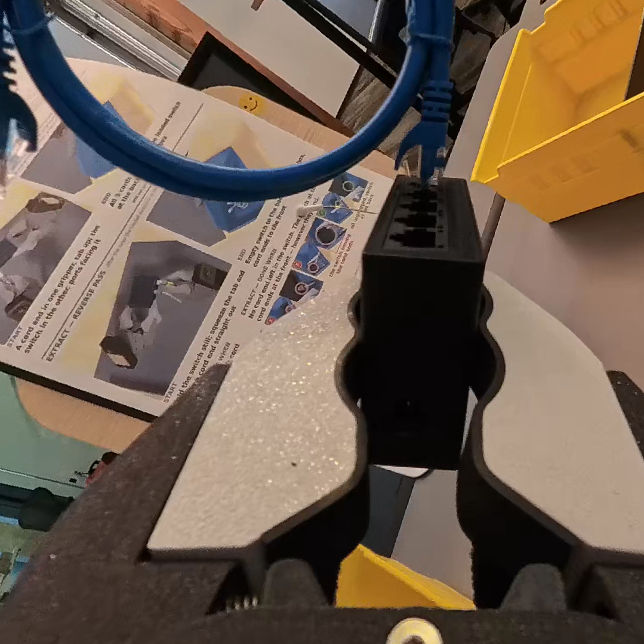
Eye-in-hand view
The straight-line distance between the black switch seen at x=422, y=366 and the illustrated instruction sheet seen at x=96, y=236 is 0.407 m.
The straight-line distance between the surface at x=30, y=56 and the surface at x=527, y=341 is 0.131 m.
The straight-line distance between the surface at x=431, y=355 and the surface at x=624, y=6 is 0.519 m.
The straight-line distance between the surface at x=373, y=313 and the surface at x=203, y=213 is 0.384 m.
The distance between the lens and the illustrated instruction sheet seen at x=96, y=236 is 0.446 m.
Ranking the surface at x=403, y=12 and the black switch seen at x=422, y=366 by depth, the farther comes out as the surface at x=403, y=12.
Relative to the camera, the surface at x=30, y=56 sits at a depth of 0.127 m.
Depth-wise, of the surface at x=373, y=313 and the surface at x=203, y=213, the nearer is the surface at x=373, y=313.
